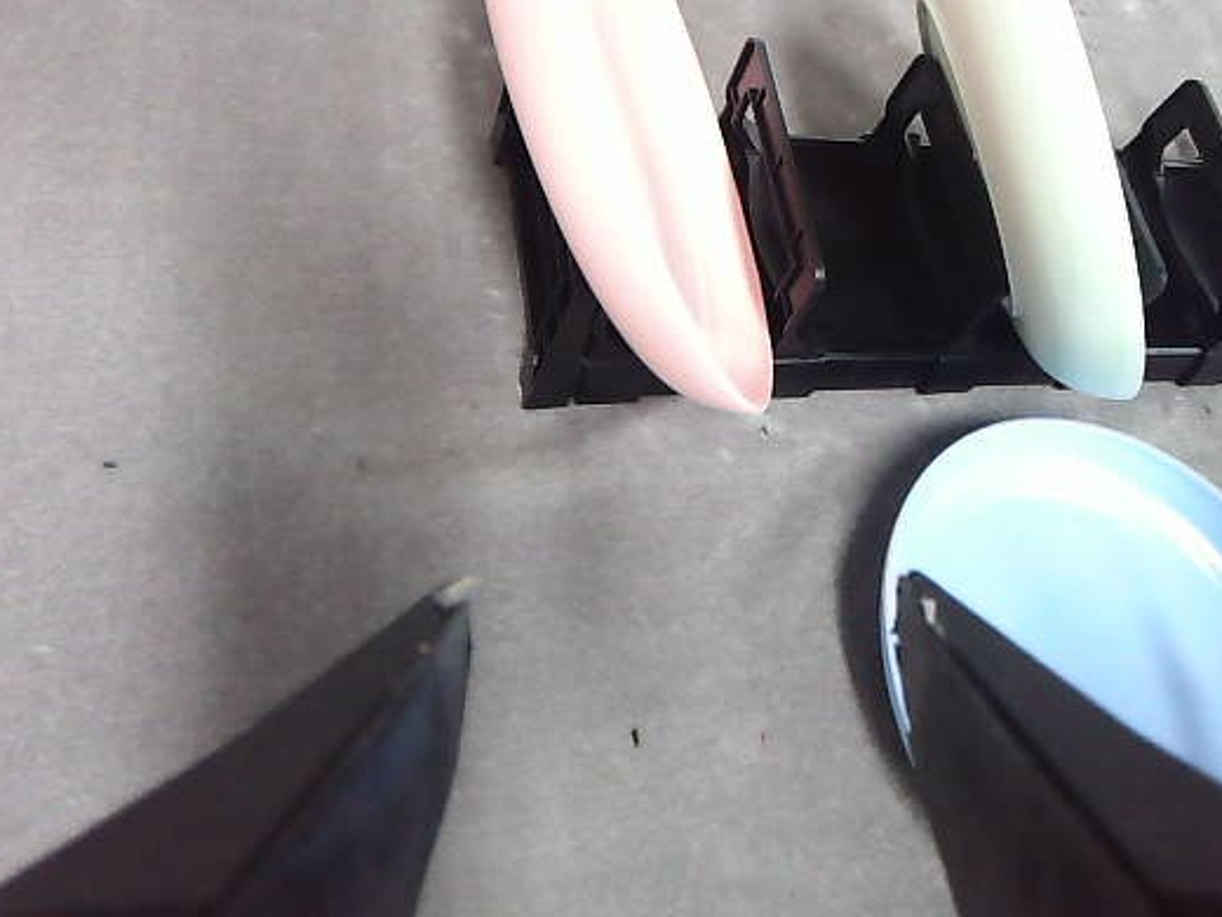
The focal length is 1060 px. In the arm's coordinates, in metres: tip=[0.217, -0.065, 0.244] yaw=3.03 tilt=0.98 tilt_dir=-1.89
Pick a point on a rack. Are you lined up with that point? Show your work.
Rack: at (856, 259)
Going straight down, the gripper lands at: (467, 883)
Offset right in the image ≈ 0.133 m
Offset up in the image ≈ 0.234 m
Image right, in the arm's axes = (cos(yaw), sin(yaw)) = (cos(3.03), sin(3.03)) = (-0.994, 0.111)
Image up, in the arm's axes = (-sin(yaw), cos(yaw)) = (-0.111, -0.994)
Move = offset right × image right + offset up × image up = 0.133 × (-0.994, 0.111) + 0.234 × (-0.111, -0.994) = (-0.158, -0.218) m
New position = tip + move = (0.217, -0.065) + (-0.158, -0.218) = (0.059, -0.283) m
Length of the move = √((-0.158)² + (-0.218)²) = 0.269 m
Lined up (within 0.02 m)? 0.269 ≥ 0.02, so no
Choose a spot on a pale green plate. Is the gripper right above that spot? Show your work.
Pale green plate: at (1032, 118)
Going straight down, the gripper lands at: (467, 883)
Offset right in the image ≈ 0.119 m
Offset up in the image ≈ 0.176 m
Image right, in the arm's axes = (cos(yaw), sin(yaw)) = (cos(3.03), sin(3.03)) = (-0.994, 0.111)
Image up, in the arm's axes = (-sin(yaw), cos(yaw)) = (-0.111, -0.994)
Move = offset right × image right + offset up × image up = 0.119 × (-0.994, 0.111) + 0.176 × (-0.111, -0.994) = (-0.138, -0.162) m
New position = tip + move = (0.217, -0.065) + (-0.138, -0.162) = (0.079, -0.227) m
Length of the move = √((-0.138)² + (-0.162)²) = 0.213 m
Lined up (within 0.02 m)? 0.213 ≥ 0.02, so no
